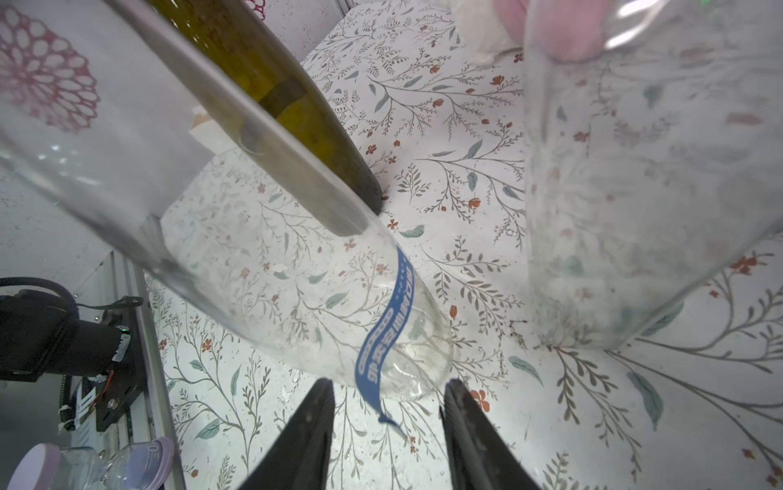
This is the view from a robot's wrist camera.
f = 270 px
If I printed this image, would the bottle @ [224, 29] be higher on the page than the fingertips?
yes
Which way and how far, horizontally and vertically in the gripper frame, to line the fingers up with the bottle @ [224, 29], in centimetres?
left by 11 and up by 12
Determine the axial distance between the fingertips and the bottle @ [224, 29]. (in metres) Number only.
0.16
